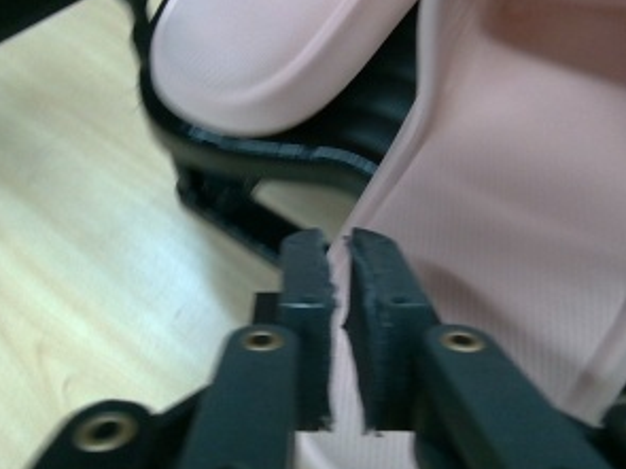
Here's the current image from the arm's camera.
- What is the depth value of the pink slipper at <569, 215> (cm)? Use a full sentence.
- The pink slipper at <569, 215> sits 14.6 cm from the camera.
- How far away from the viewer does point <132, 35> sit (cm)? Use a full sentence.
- From the lens, point <132, 35> is about 21.6 cm away.
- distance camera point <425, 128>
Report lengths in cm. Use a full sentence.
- Measured from the camera, point <425, 128> is 17.0 cm away.
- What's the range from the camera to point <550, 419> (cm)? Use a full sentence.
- In this image, the depth of point <550, 419> is roughly 5.6 cm.
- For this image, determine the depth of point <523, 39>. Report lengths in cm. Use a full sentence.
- Judging by eye, point <523, 39> is 17.0 cm from the camera.
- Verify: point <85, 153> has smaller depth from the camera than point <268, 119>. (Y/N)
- N
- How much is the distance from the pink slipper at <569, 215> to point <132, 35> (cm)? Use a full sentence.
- The segment joining the pink slipper at <569, 215> and point <132, 35> has a length of 20.1 cm.
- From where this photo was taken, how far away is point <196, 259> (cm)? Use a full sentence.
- Relative to the camera, point <196, 259> sits at a depth of 28.8 cm.
